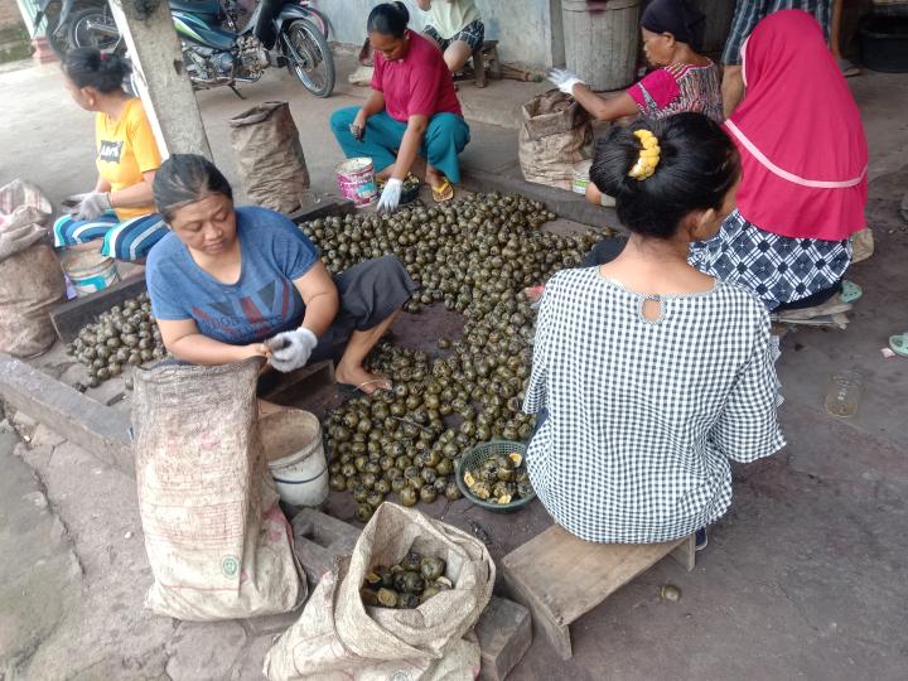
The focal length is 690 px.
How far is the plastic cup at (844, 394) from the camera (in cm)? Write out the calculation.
Edge pixels: (844, 371), (844, 418)
Actual size ≈ 21.5 cm
Size in the image = 418 − 371 = 47 px
Depth = focal length × actual size / size in the image = 690 × 21.5 / 47 = 315.6 cm
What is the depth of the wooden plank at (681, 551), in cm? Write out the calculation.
Edge pixels: (689, 535), (689, 572)
Actual size ≈ 13.0 cm
Size in the image = 572 − 535 = 37 px
Depth = focal length × actual size / size in the image = 690 × 13.0 / 37 = 242.4 cm
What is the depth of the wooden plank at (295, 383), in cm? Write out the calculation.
Edge pixels: (258, 392), (332, 379)
Actual size ≈ 39.1 cm
Size in the image = √((332 − 258)² + (392 − 379)²) = 75 px
Depth = focal length × actual size / size in the image = 690 × 39.1 / 75 = 359.7 cm
